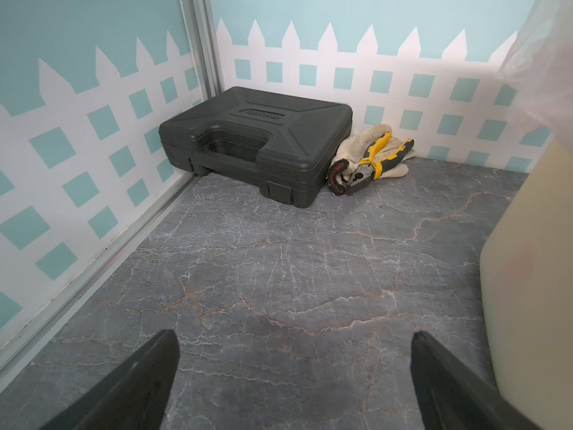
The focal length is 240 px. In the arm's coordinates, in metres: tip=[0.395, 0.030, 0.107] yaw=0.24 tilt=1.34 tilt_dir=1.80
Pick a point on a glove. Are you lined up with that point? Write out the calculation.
Glove: pixel (365, 143)
Going straight down, the gripper lands at: (291, 412)
Offset right in the image ≈ 0.120 m
Offset up in the image ≈ 0.317 m
Image right, in the arm's axes = (cos(yaw), sin(yaw)) = (cos(0.24), sin(0.24)) = (0.971, 0.238)
Image up, in the arm's axes = (-sin(yaw), cos(yaw)) = (-0.238, 0.971)
Move = offset right × image right + offset up × image up = 0.120 × (0.971, 0.238) + 0.317 × (-0.238, 0.971) = (0.041, 0.336) m
Target = tip + move = (0.395, 0.030) + (0.041, 0.336) = (0.436, 0.366) m
Length of the move = √(0.041² + 0.336²) = 0.338 m
Lined up (within 0.02 m)? 0.338 ≥ 0.02, so no
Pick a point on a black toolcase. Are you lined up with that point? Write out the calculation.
Black toolcase: pixel (257, 141)
Going straight down, the gripper lands at: (291, 412)
Offset right in the image ≈ -0.045 m
Offset up in the image ≈ 0.254 m
Image right, in the arm's axes = (cos(yaw), sin(yaw)) = (cos(0.24), sin(0.24)) = (0.971, 0.238)
Image up, in the arm's axes = (-sin(yaw), cos(yaw)) = (-0.238, 0.971)
Move = offset right × image right + offset up × image up = -0.045 × (0.971, 0.238) + 0.254 × (-0.238, 0.971) = (-0.104, 0.236) m
Target = tip + move = (0.395, 0.030) + (-0.104, 0.236) = (0.291, 0.266) m
Length of the move = √((-0.104)² + 0.236²) = 0.258 m
Lined up (within 0.02 m)? 0.258 ≥ 0.02, so no
